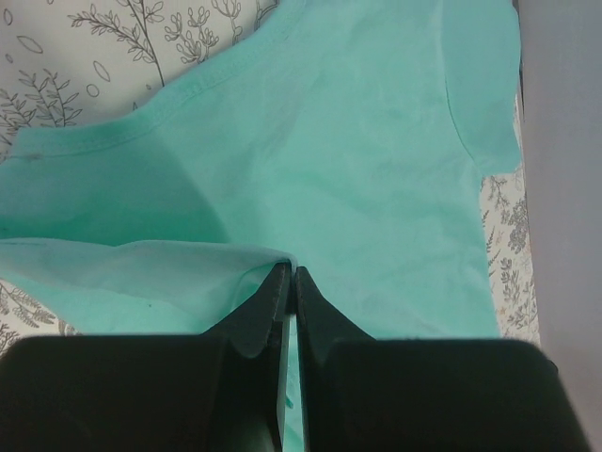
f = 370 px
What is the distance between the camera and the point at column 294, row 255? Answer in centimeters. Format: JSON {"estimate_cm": 30.1}
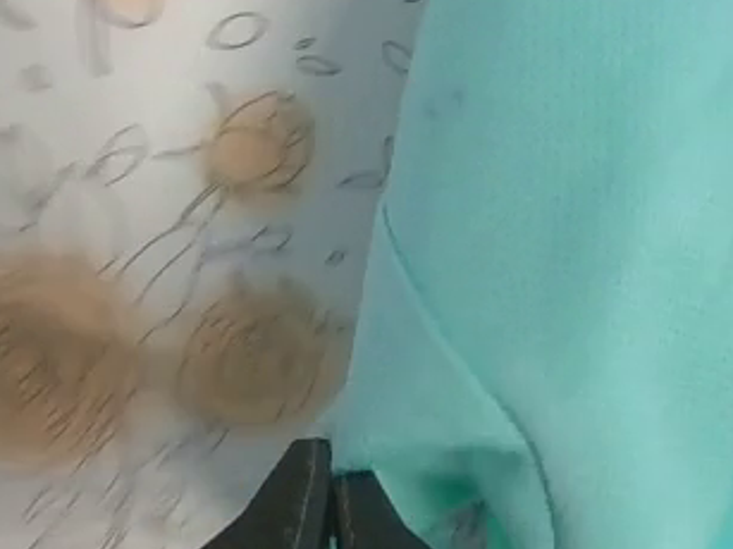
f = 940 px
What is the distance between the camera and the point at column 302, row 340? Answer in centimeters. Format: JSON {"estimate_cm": 17.7}
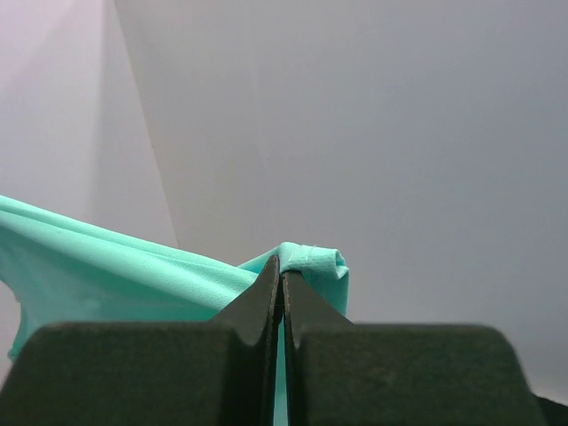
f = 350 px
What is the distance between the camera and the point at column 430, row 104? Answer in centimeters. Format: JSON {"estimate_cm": 64.6}
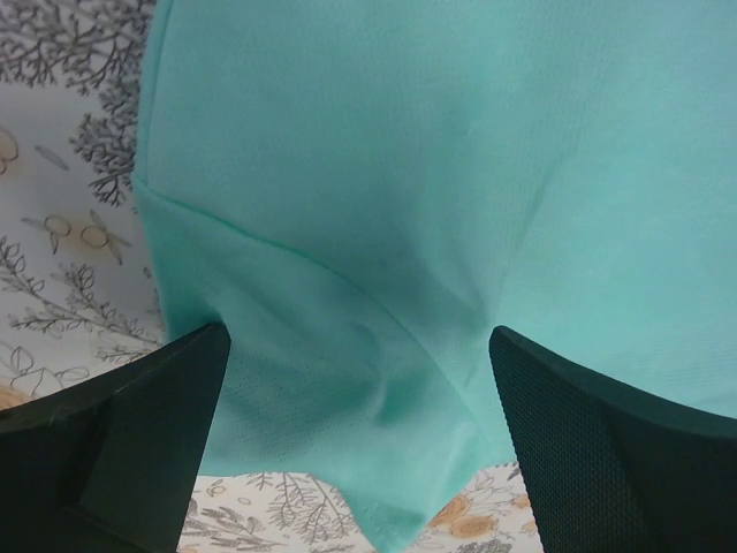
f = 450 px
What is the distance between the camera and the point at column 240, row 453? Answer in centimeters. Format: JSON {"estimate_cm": 16.9}
